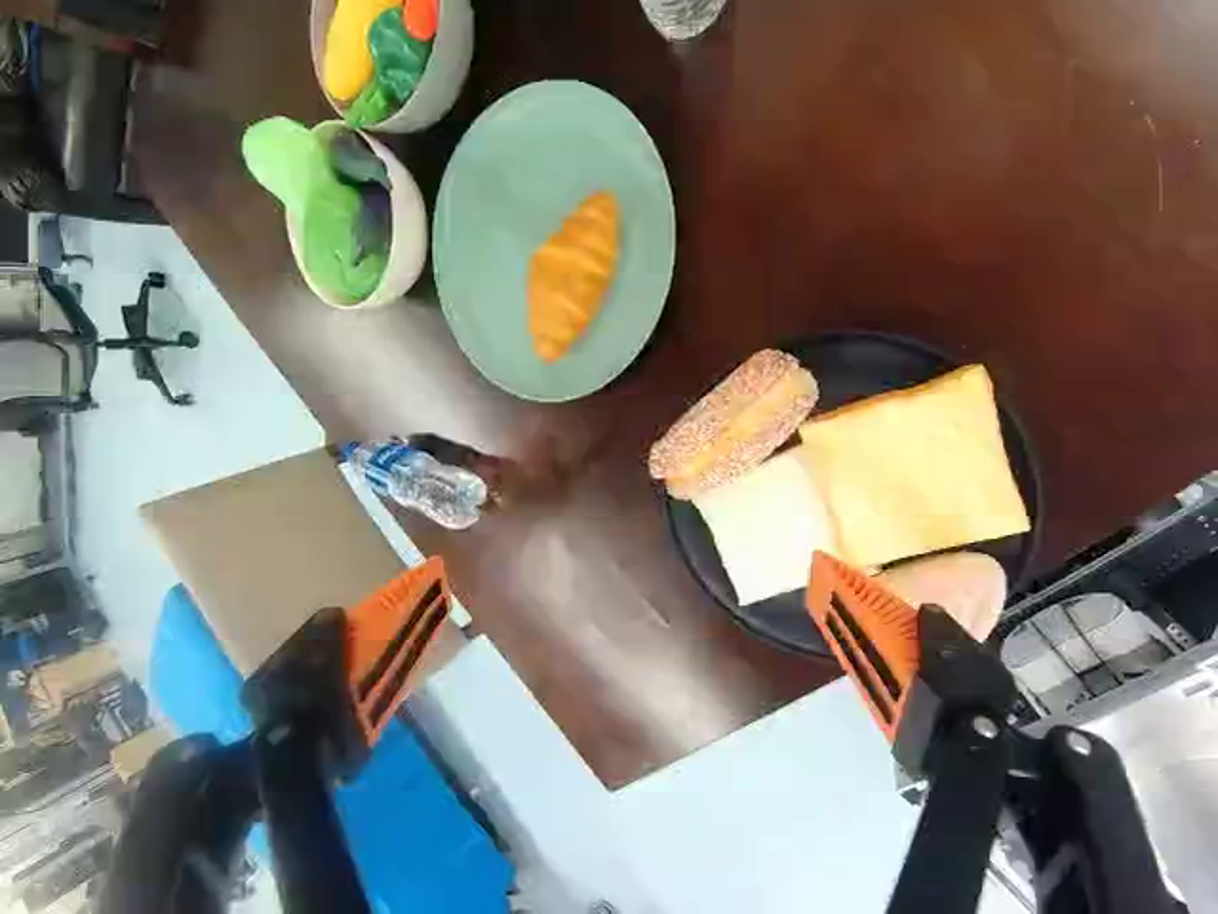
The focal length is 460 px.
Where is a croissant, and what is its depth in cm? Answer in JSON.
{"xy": [573, 278], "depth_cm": 36.8}
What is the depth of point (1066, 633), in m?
0.59
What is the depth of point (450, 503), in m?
0.48
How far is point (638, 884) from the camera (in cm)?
166.1
